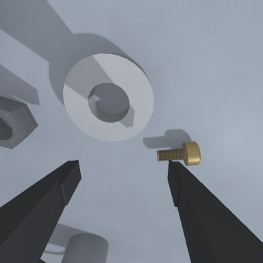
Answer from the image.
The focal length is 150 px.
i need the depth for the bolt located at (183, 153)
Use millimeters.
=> about 143 millimeters
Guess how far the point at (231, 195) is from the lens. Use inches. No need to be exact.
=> about 7 inches
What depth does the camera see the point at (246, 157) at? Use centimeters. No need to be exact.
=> about 16 centimeters
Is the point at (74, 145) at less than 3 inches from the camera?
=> nope
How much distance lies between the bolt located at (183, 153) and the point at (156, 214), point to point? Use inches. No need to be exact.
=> about 5 inches
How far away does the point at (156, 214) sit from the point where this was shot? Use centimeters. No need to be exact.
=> about 21 centimeters
